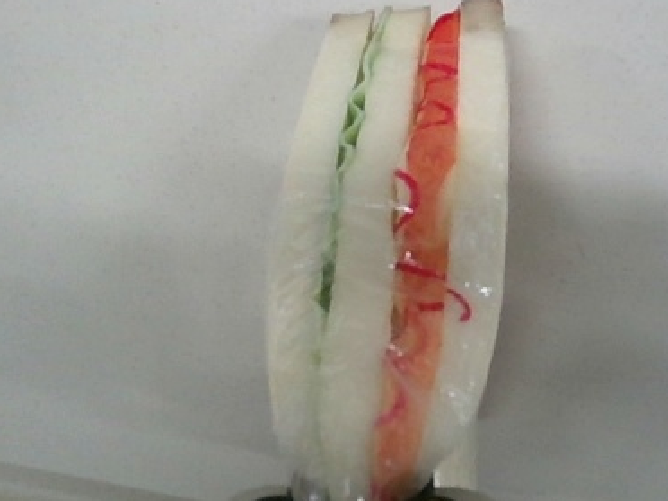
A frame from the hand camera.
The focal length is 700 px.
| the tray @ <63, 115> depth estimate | 228 mm |
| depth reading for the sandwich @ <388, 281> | 144 mm |
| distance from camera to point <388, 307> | 142 mm |
